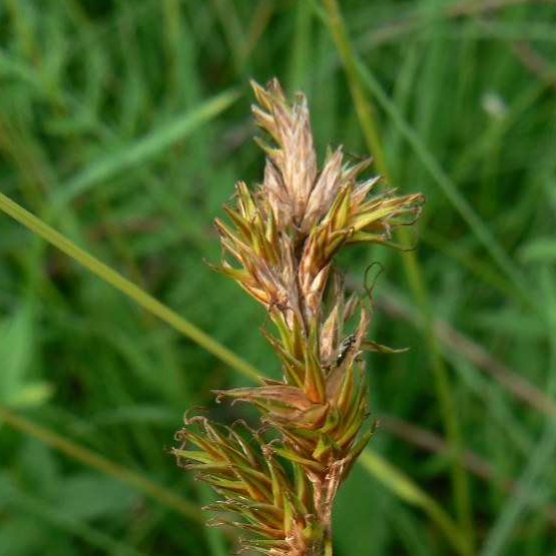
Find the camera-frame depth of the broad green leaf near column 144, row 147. Approximately 13.1 centimeters
